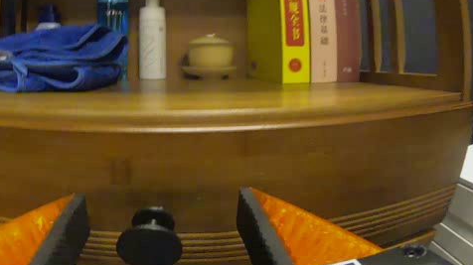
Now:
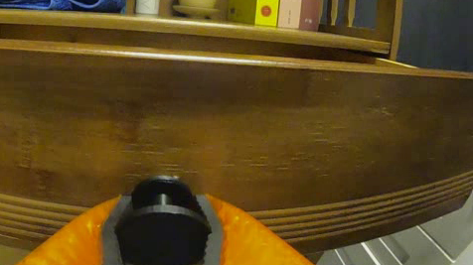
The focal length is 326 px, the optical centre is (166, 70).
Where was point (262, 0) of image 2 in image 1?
[289, 52]
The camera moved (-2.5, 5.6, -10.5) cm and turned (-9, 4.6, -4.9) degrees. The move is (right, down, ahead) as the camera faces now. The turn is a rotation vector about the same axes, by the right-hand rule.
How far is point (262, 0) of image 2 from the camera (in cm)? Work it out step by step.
Match in image 1: (289, 52)
Lens distortion: too large to triangulate
Depth by eye ≈ 53.0 cm
